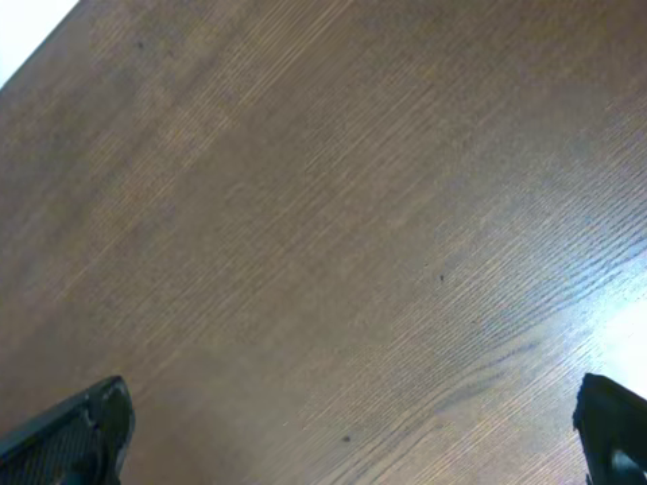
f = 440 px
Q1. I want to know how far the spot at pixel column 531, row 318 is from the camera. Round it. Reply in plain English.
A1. The spot at pixel column 531, row 318 appears at a camera distance of 31 cm.

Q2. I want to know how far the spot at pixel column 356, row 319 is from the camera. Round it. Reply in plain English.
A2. The spot at pixel column 356, row 319 appears at a camera distance of 33 cm.

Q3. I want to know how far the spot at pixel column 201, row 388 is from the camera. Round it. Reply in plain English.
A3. The spot at pixel column 201, row 388 appears at a camera distance of 35 cm.

